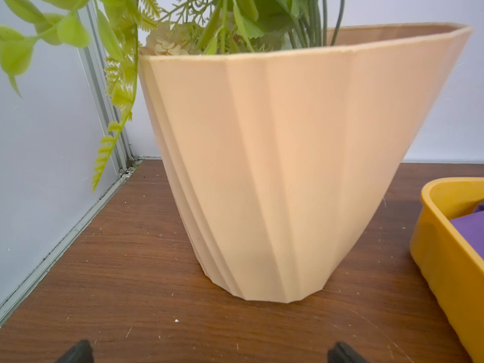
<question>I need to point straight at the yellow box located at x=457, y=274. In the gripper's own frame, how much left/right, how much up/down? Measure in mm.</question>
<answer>You'd move 182 mm right and 35 mm down.</answer>
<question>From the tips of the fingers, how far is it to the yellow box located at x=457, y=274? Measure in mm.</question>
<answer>It measures 197 mm.</answer>
